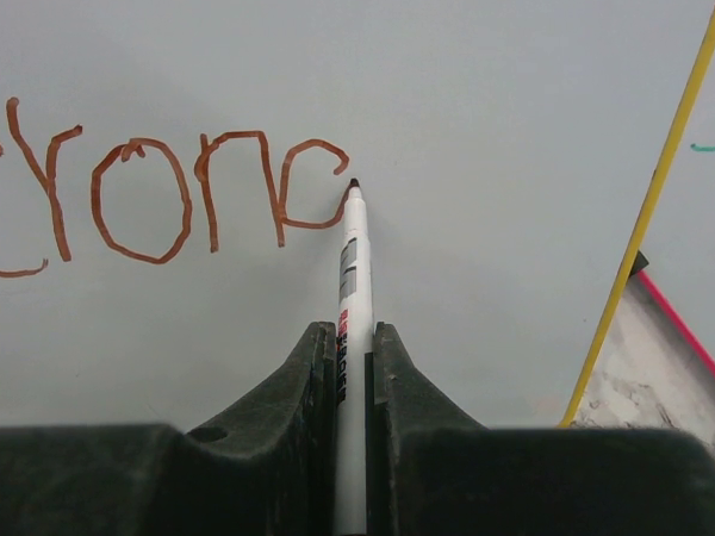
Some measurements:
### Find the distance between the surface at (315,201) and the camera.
0.200 m.

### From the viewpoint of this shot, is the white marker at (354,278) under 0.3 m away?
Yes.

